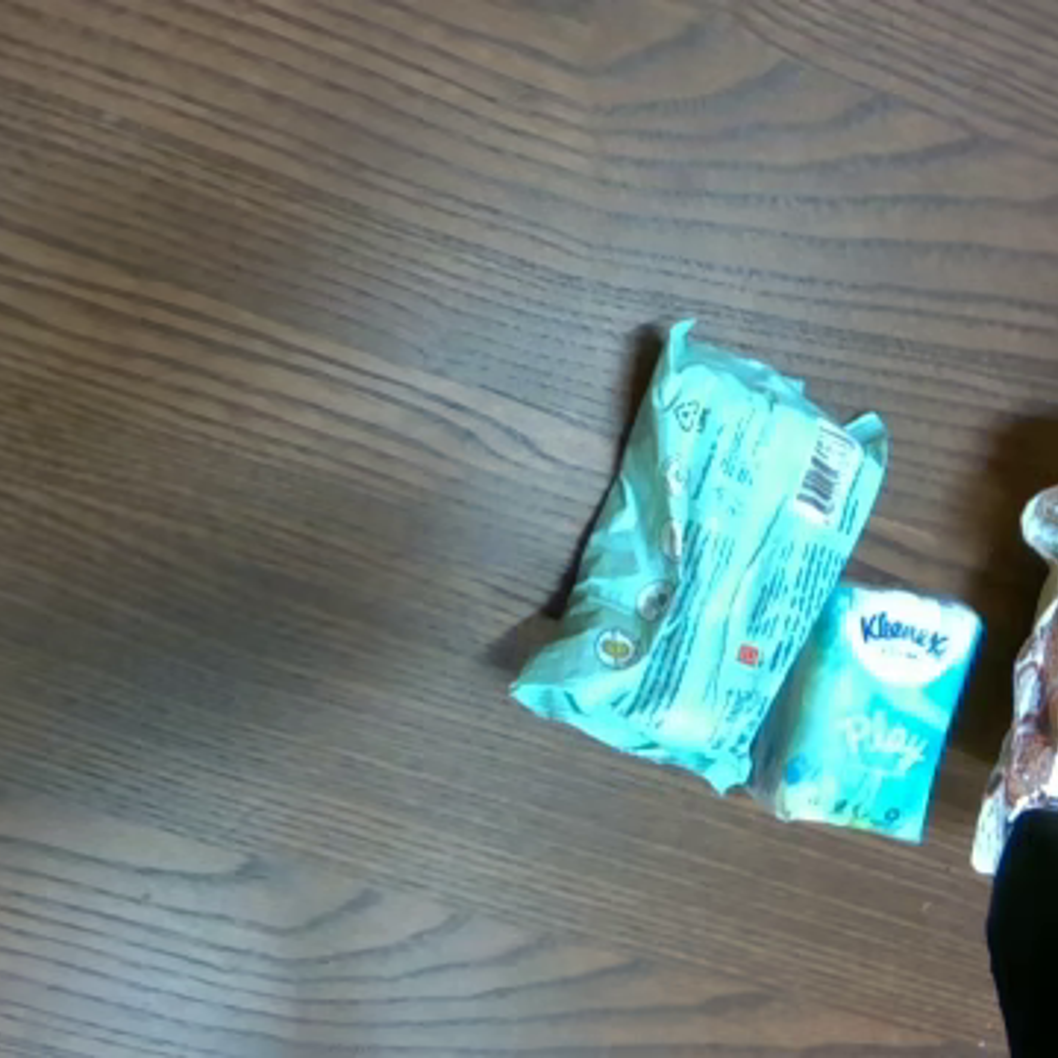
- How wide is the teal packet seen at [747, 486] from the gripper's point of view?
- The teal packet seen at [747, 486]: about 2.7 in.
